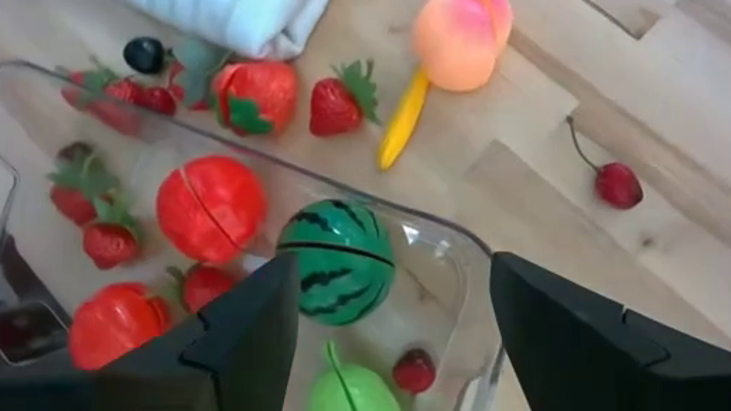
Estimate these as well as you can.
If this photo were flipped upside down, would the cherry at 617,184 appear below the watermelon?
yes

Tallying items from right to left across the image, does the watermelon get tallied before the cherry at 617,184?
no

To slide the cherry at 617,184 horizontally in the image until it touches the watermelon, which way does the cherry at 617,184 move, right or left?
left

